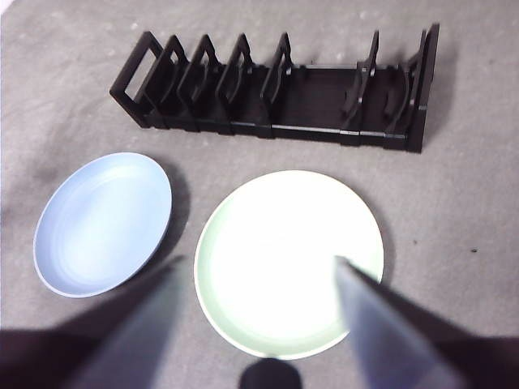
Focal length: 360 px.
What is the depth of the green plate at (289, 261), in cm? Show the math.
Actual size: about 20.3 cm
Edges: (233, 345), (338, 181)
Size in pixels = sqrt((338 - 233)^2 + (345 - 181)^2) = 195 px
Distance from the camera = focal length * actual size / size in pixels = 360 * 20.3 / 195 = 37.5 cm
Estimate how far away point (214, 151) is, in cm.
50.2
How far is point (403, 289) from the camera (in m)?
0.36
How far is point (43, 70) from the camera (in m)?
0.70
